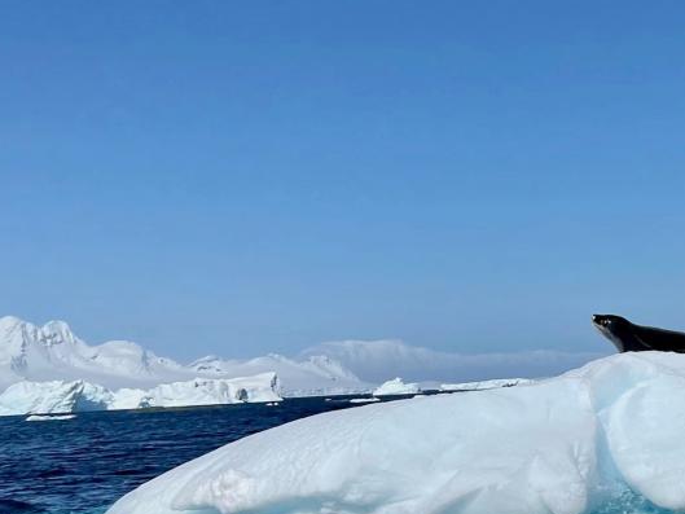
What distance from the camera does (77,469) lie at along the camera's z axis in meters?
25.8

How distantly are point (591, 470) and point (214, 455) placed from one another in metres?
5.75

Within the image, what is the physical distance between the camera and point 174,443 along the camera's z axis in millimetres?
35949

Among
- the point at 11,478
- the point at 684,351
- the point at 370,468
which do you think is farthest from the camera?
the point at 11,478

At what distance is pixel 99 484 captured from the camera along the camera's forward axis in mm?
20819

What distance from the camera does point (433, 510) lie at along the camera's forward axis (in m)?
10.7

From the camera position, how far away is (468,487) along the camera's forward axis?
1072 cm

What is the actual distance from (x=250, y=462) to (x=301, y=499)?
41.6 inches

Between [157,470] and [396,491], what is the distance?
45.7ft

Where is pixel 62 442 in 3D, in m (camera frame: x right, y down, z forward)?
(-13.84, 9.27, 43.22)

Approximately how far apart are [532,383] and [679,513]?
3.07 m

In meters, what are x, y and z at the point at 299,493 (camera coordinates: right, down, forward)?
(-0.55, 3.11, 11.13)

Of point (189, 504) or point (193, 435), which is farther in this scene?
point (193, 435)

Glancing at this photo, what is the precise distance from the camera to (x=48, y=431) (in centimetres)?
5888

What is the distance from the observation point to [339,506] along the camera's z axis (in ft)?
36.9

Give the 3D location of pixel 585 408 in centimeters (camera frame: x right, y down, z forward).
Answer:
(341, 213, 1165)

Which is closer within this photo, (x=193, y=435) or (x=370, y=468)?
(x=370, y=468)

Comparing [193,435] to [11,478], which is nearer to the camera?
[11,478]

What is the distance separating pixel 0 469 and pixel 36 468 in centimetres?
175

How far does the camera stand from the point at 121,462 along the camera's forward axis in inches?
1072

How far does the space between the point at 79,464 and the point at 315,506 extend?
729 inches

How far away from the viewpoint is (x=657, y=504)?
11.1 m

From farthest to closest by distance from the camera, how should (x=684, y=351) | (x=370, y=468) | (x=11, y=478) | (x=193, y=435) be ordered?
1. (x=193, y=435)
2. (x=11, y=478)
3. (x=684, y=351)
4. (x=370, y=468)
